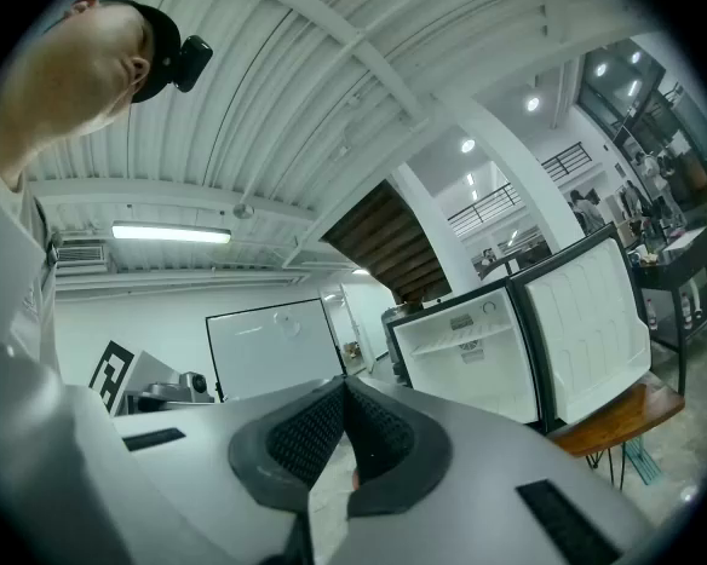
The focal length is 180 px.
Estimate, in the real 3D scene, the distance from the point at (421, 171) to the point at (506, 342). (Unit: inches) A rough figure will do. 131
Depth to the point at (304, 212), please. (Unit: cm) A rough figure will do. 215
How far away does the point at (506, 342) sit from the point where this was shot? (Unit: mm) 543
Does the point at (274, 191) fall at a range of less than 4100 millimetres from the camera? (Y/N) Y
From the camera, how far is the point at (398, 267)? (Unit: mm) 3236
